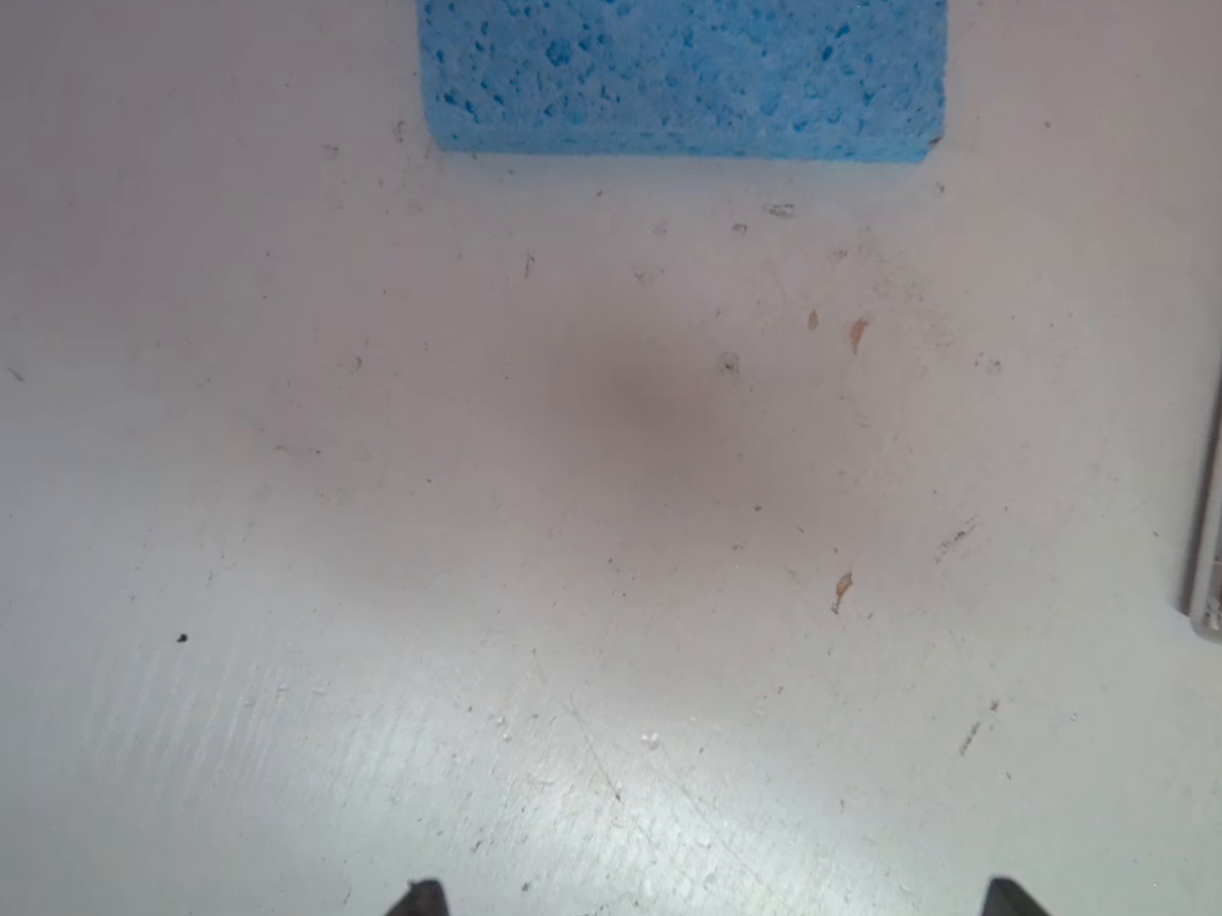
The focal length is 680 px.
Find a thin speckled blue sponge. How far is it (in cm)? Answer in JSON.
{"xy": [756, 51], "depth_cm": 15.5}
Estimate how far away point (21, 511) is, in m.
0.15
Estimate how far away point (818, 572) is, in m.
0.18
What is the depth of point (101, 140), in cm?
14.8
